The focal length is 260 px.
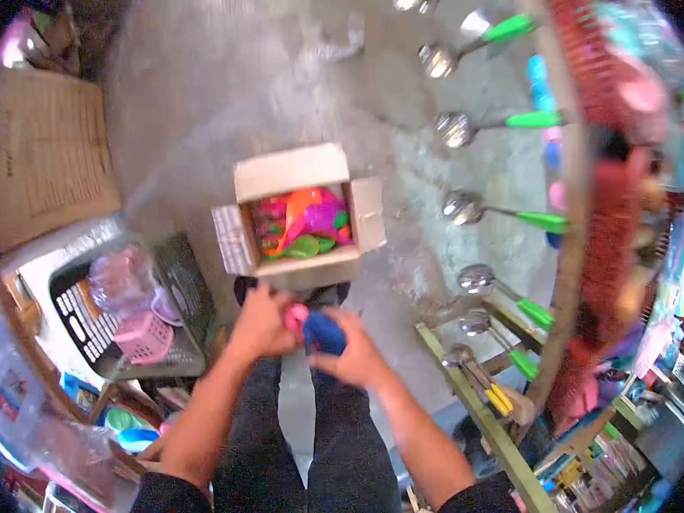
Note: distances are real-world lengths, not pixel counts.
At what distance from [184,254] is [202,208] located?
0.15 metres

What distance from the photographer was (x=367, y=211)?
73.2 centimetres

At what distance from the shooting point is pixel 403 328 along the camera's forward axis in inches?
40.27

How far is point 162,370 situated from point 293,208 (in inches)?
27.28

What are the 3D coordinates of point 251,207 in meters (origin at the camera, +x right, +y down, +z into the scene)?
(-0.270, -0.148, 0.747)

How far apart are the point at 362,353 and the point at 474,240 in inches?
30.78

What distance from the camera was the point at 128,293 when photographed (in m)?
0.59

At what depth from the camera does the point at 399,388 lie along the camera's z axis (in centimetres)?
33.4

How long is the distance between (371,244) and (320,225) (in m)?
0.16

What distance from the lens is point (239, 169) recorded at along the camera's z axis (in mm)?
629

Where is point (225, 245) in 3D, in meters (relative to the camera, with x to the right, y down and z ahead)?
(-0.328, -0.030, 0.696)

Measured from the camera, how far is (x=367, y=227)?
2.407 feet

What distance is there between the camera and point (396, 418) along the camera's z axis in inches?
12.43

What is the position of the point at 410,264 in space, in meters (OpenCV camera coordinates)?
(0.252, 0.028, 0.949)

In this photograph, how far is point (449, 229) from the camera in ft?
2.99

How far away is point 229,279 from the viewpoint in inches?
29.54
